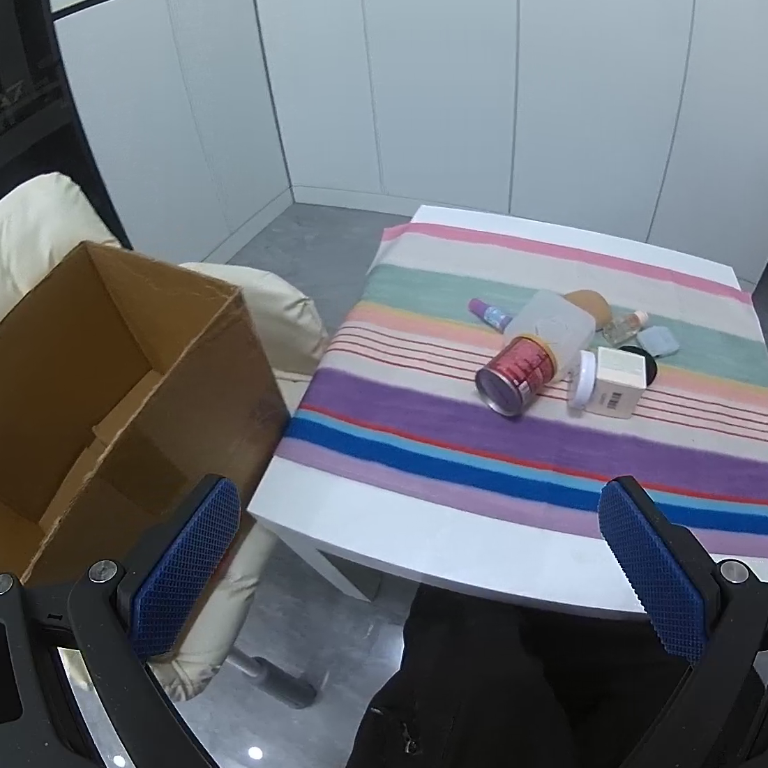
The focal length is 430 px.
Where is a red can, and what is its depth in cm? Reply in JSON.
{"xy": [524, 367], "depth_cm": 38.2}
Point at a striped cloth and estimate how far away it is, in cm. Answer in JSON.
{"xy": [392, 412], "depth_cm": 41.7}
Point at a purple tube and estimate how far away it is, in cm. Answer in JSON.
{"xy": [497, 317], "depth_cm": 48.0}
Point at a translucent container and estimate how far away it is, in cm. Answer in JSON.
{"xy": [547, 317], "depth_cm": 44.1}
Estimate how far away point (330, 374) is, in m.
0.448
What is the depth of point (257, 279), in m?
0.463
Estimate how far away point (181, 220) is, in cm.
116.0
